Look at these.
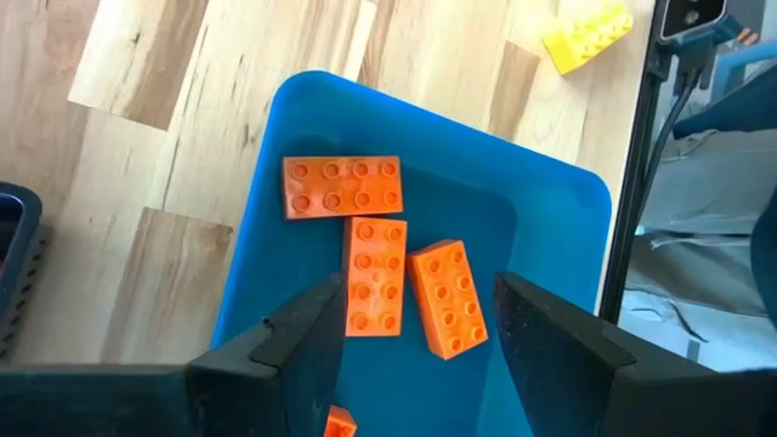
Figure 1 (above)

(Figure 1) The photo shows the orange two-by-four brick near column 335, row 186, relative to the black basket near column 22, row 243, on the right.
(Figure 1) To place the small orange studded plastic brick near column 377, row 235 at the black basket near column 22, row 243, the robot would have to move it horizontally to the left in the image.
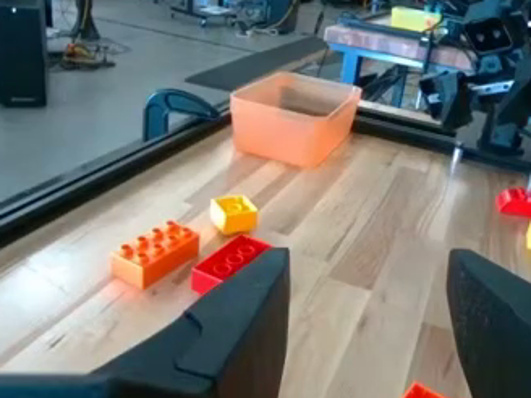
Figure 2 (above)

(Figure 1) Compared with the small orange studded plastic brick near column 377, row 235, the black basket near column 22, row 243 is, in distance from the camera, closer.
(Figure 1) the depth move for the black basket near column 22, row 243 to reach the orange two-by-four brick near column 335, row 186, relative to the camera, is farther
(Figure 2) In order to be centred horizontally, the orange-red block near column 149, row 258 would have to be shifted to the right.
